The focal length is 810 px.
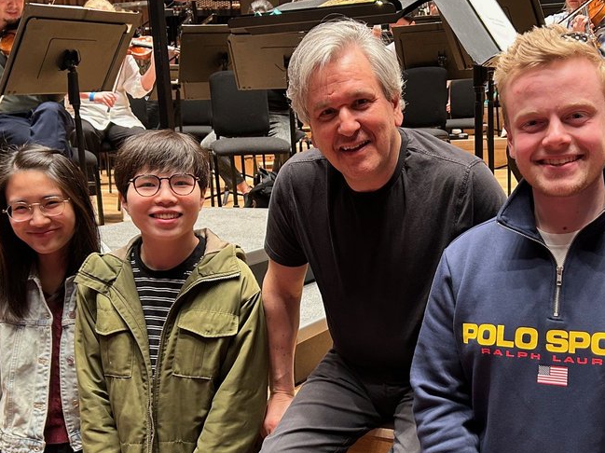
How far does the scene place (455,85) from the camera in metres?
5.03

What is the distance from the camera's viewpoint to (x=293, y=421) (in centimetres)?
145

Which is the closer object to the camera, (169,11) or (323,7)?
(323,7)

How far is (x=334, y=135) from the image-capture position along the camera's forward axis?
1.36 meters

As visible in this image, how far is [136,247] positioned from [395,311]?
55 cm

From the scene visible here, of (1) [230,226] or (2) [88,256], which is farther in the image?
(1) [230,226]

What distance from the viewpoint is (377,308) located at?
1439 millimetres

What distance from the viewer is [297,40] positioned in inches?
138

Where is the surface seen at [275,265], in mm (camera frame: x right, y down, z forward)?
(-51, 75, 1567)

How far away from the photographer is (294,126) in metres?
4.25

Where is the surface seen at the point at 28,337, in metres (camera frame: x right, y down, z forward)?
(-0.56, 0.23, 1.70)

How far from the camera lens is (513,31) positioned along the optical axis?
2.35m

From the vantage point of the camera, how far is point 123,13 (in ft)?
11.1

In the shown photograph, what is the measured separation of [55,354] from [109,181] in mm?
4948

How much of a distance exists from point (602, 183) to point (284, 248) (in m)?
0.62

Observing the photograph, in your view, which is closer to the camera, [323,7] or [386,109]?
[386,109]

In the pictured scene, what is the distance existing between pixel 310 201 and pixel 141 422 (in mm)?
526

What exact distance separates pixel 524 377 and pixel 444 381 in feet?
0.43

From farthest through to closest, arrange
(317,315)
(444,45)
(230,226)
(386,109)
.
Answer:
(444,45)
(230,226)
(317,315)
(386,109)

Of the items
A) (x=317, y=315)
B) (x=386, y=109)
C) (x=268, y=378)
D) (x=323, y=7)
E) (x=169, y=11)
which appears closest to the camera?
(x=386, y=109)

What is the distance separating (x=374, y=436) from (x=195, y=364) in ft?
1.21

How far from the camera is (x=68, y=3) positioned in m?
11.7

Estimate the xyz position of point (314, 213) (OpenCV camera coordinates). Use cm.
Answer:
(2, -2, 147)
